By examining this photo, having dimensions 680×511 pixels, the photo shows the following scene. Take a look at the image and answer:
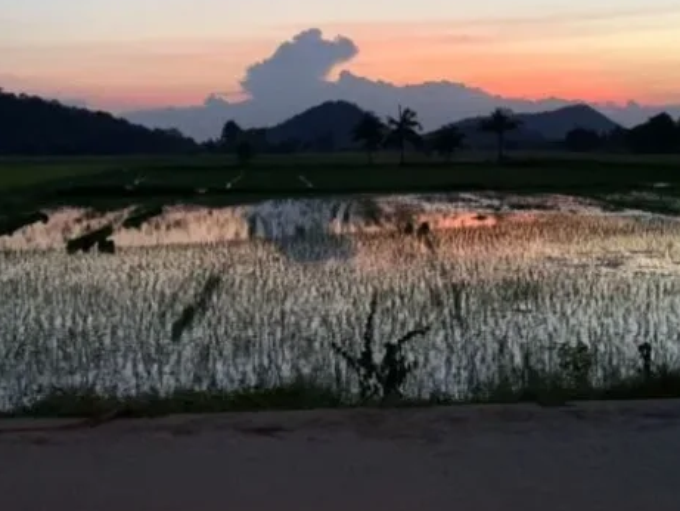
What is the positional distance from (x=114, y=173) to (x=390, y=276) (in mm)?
59087

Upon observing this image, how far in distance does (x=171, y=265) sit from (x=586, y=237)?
9.65 meters

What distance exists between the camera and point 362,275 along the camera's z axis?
19837 mm

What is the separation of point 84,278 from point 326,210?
1987cm

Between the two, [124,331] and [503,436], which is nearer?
[503,436]

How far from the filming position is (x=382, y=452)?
6.72 meters

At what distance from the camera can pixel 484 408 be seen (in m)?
7.73

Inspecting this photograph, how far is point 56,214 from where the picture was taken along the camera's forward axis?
39.3m

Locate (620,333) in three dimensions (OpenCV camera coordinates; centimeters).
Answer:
(289, 80, 1277)

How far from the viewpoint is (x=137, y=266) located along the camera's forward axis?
22116 millimetres

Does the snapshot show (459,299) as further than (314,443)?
Yes

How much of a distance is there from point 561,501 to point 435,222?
27.6 meters

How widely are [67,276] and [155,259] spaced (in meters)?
3.63

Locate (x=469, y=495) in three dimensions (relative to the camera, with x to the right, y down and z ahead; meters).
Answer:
(0.61, 1.11, 5.91)

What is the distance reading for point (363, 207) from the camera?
133ft

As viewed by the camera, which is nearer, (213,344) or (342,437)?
(342,437)

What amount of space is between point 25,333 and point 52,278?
6.31 metres

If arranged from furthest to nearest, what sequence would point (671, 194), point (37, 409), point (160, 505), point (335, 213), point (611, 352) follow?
point (671, 194)
point (335, 213)
point (611, 352)
point (37, 409)
point (160, 505)

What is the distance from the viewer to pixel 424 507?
5751 mm

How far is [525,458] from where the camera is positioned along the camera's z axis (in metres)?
6.52

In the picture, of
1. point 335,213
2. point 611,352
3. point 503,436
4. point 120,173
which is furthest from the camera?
point 120,173

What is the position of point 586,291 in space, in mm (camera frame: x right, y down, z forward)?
(3322, 495, 16719)

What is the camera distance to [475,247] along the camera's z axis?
2483 cm
